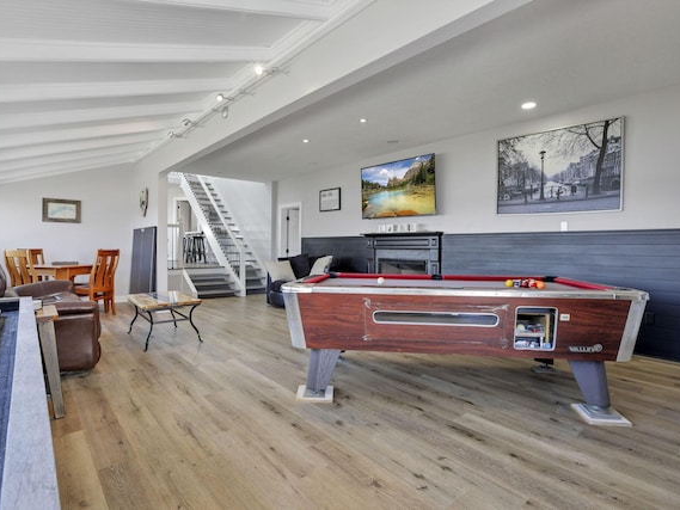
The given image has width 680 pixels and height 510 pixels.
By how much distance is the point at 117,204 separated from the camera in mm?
7624

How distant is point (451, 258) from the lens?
5.30 meters

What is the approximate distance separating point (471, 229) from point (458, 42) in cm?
282

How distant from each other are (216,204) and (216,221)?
441 mm

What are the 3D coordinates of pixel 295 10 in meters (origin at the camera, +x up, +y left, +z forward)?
(1.66, 0.30, 2.50)

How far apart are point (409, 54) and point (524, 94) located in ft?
6.07

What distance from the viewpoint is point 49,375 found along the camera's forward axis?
233cm

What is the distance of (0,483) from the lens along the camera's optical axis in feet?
1.90

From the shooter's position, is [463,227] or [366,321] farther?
[463,227]

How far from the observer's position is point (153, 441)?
2083 mm

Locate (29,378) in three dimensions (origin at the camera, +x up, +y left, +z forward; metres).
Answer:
(-0.29, 0.74, 0.90)

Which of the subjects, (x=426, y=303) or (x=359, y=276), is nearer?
(x=426, y=303)

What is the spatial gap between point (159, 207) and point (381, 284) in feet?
16.6

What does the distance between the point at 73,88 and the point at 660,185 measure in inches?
221

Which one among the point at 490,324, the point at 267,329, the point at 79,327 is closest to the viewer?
the point at 490,324

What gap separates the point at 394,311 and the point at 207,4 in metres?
2.21

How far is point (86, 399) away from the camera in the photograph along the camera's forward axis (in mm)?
2637

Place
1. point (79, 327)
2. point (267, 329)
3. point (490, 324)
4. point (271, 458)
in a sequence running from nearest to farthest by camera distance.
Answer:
point (271, 458)
point (490, 324)
point (79, 327)
point (267, 329)

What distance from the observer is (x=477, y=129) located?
480 centimetres

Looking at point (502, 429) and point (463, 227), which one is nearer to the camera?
point (502, 429)

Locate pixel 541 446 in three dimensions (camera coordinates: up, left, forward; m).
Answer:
(-1.06, -1.12, 2.01)

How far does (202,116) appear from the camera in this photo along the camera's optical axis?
14.8 feet

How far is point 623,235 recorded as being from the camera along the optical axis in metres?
3.79
